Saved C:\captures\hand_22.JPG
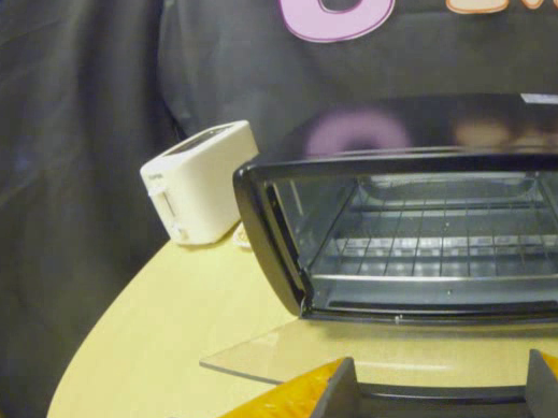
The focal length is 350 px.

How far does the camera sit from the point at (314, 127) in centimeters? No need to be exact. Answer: I'd estimate 33cm.
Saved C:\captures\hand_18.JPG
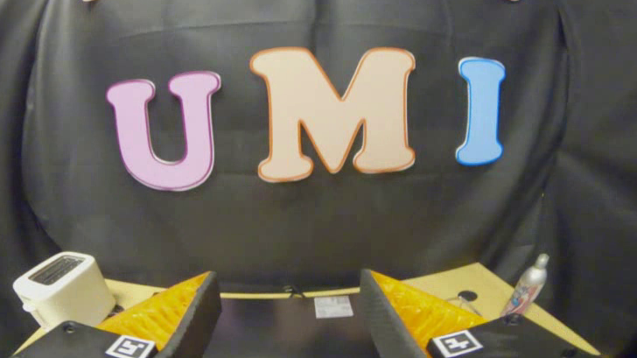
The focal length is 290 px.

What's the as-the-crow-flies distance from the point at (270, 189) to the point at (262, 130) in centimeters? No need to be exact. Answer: About 15cm apart.
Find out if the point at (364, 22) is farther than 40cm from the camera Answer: Yes.
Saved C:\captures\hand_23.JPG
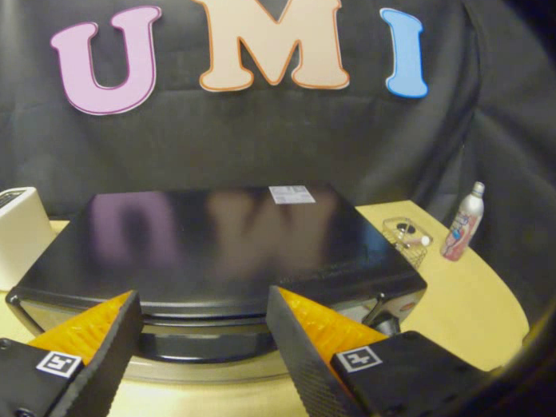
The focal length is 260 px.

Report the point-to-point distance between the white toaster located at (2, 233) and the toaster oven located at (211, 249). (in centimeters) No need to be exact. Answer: Approximately 40cm.
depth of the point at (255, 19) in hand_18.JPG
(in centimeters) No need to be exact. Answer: It's roughly 52cm from the lens.
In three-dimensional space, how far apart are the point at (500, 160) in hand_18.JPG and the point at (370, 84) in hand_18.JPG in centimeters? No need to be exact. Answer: ~43cm
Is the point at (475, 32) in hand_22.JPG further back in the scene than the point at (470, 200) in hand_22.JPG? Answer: Yes.
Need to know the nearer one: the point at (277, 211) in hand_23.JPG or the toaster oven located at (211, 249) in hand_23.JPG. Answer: The toaster oven located at (211, 249) in hand_23.JPG is nearer.
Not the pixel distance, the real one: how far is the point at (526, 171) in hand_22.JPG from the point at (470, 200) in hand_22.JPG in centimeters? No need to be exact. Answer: Approximately 23cm.
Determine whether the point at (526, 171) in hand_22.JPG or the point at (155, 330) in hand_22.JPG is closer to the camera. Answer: It's the point at (526, 171) in hand_22.JPG.
